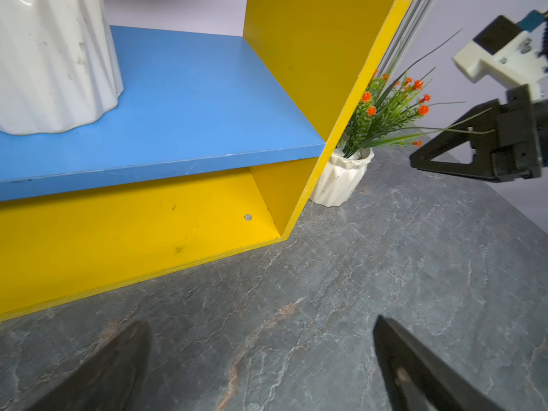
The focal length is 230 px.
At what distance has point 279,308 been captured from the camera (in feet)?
0.81

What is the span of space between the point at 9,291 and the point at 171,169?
0.625 ft

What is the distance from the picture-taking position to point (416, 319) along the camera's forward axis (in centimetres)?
28.4

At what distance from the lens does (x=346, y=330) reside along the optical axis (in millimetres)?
252

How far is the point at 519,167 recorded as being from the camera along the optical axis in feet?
0.70

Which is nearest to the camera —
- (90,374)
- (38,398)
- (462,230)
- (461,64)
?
(90,374)

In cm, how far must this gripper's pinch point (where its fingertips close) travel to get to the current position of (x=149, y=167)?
10.4

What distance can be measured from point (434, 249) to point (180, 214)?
0.37m

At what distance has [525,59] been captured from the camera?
0.23 meters

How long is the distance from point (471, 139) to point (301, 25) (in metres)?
0.19

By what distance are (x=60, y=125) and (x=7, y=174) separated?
0.118 ft

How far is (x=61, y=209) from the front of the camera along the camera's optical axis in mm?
231

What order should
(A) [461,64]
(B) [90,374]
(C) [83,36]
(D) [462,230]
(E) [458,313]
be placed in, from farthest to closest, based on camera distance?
(D) [462,230]
(E) [458,313]
(A) [461,64]
(C) [83,36]
(B) [90,374]

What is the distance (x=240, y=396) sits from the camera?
7.62 inches

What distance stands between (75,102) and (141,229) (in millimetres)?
149

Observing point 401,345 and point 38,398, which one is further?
point 38,398

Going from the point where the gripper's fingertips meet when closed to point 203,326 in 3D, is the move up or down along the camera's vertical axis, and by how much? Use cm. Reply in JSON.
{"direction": "down", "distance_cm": 5.9}

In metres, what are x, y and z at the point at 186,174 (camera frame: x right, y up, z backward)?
(-0.057, 0.019, -0.146)

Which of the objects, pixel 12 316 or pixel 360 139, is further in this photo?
pixel 360 139

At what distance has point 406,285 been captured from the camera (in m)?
0.31

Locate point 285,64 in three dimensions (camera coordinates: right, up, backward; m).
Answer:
(0.011, 0.125, -0.218)

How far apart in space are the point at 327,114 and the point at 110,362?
0.18m

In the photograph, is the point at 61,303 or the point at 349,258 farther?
the point at 349,258

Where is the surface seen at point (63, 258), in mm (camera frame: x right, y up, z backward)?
(-202, -48, -206)

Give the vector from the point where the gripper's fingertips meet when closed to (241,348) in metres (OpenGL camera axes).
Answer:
(-0.023, -0.075, -0.119)

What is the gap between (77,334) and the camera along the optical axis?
18.4 centimetres

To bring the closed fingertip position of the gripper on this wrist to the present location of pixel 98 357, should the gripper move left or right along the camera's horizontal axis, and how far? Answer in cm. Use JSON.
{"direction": "left", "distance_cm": 4.8}
